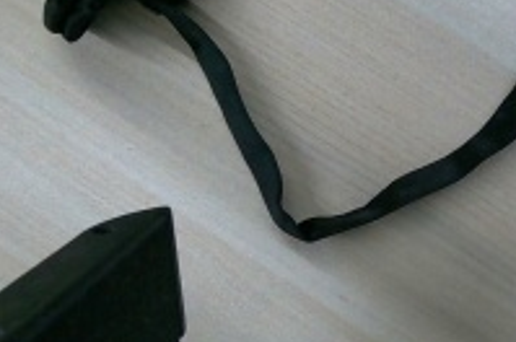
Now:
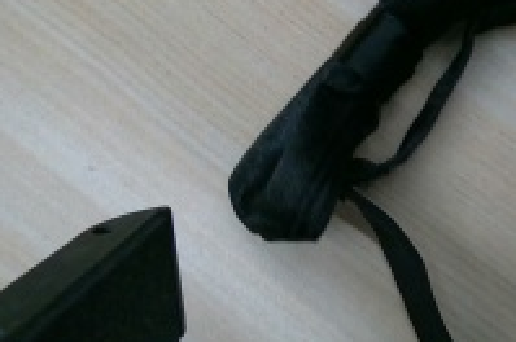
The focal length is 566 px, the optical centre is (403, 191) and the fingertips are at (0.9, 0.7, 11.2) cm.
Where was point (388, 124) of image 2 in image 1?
out of view
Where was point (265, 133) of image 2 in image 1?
out of view
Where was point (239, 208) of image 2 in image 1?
[54, 28]
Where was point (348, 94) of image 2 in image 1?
out of view
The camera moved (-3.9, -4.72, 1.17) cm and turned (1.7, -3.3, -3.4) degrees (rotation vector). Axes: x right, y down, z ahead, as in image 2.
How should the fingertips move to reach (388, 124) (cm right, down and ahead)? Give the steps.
Same point in image 1: out of view, so can't triangulate
Depth by eye ≈ 14.5 cm
Right of the camera = (x - centre x) · depth / focal length = (388 - 403) · 14.5 / 566 = -0.4 cm
Down from the camera = (y - centre y) · depth / focal length = (124 - 191) · 14.5 / 566 = -1.7 cm
From the fingertips = (right, down, depth) - fingertips = (-0.4, -1.7, 14.5) - (0.9, 0.7, 11.2) = (-1.3, -2.4, 3.3) cm
Between the fingers? no
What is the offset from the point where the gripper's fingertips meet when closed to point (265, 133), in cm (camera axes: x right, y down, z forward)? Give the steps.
Same point in image 1: out of view, so can't triangulate
Depth by eye ≈ 13.1 cm
Right of the camera = (x - centre x) · depth / focal length = (265 - 403) · 13.1 / 566 = -3.2 cm
Down from the camera = (y - centre y) · depth / focal length = (133 - 191) · 13.1 / 566 = -1.3 cm
From the fingertips = (right, down, depth) - fingertips = (-3.2, -1.3, 13.1) - (0.9, 0.7, 11.2) = (-4.1, -2.0, 1.9) cm
Between the fingers? no
